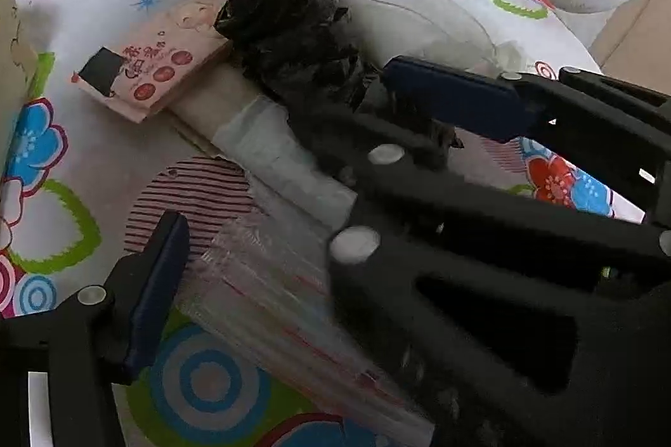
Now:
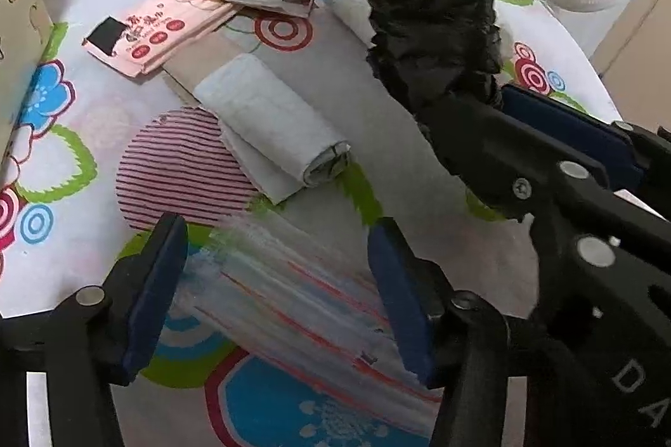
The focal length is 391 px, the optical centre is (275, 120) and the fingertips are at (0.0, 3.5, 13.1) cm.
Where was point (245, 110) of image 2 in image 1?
[278, 161]
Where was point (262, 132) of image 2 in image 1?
[302, 187]
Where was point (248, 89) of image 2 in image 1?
[276, 135]
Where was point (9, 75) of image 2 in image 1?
out of view
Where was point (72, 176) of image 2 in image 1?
[73, 242]
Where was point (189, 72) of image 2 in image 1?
[205, 116]
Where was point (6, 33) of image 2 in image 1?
out of view
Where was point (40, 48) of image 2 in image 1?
[24, 85]
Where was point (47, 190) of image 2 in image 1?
[46, 259]
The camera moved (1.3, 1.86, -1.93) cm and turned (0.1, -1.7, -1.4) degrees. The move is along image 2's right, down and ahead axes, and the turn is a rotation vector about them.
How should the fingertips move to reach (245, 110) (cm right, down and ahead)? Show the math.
Same point in image 1: (278, 161)
Lens distortion: small
Corrected for the turn = (278, 161) rotated by (-0.1, 1.7, 1.4) degrees = (289, 162)
Disparity in y = 162 - 110 = 52 px
Pixels from centre = 162 - 120 = 42 px
Depth = (focal length · move down - pixels from centre · move ahead) / disparity = (391 · 1.86 - 42 · (-1.93)) / 52 = (727.26 - (-81.06)) / 52 = 808.32 / 52 = 15.5 cm
Right of the camera = (x - centre x) · depth / focal length = (245 - 275) · 15.5 / 391 = -1.2 cm
Down from the camera = (y - centre y) · depth / focal length = (110 - 120) · 15.5 / 391 = -0.4 cm
Offset = (right, down, depth) - fingertips = (-1.2, -0.4, 15.5) - (0.0, 3.5, 13.1) = (-1.2, -3.9, 2.4) cm
Between the fingers? no
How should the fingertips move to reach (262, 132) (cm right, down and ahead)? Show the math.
Same point in image 1: (302, 187)
Lens distortion: small
Corrected for the turn = (302, 187) rotated by (-0.1, 1.7, 1.4) degrees = (312, 189)
Disparity in y = 189 - 132 = 57 px
Pixels from centre = 189 - 120 = 69 px
Depth = (focal length · move down - pixels from centre · move ahead) / disparity = (391 · 1.86 - 69 · (-1.93)) / 57 = (727.26 - (-133.17)) / 57 = 860.43 / 57 = 15.1 cm
Right of the camera = (x - centre x) · depth / focal length = (262 - 275) · 15.1 / 391 = -0.5 cm
Down from the camera = (y - centre y) · depth / focal length = (132 - 120) · 15.1 / 391 = 0.5 cm
Offset = (right, down, depth) - fingertips = (-0.5, 0.5, 15.1) - (0.0, 3.5, 13.1) = (-0.5, -3.0, 2.0) cm
Between the fingers? no
